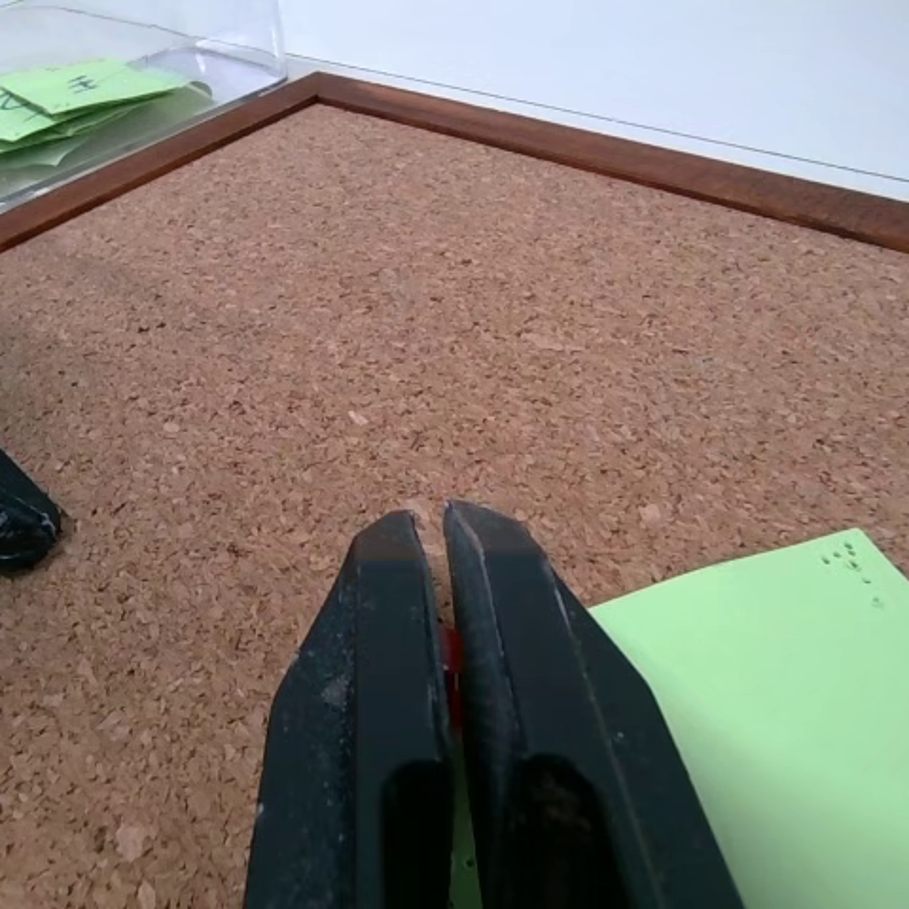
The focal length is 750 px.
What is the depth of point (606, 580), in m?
0.106
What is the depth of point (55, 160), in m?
0.251
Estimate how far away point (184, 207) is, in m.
0.209
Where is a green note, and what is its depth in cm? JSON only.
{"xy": [55, 89], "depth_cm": 25.2}
